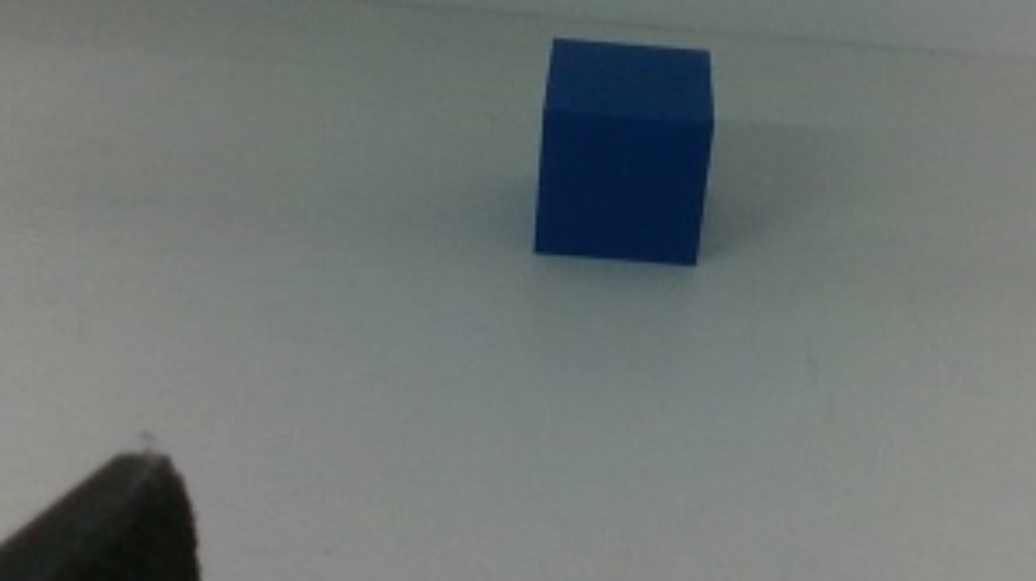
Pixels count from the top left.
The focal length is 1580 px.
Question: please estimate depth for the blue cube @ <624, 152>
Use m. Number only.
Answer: 0.467

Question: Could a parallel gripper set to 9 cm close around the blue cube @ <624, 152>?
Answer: yes

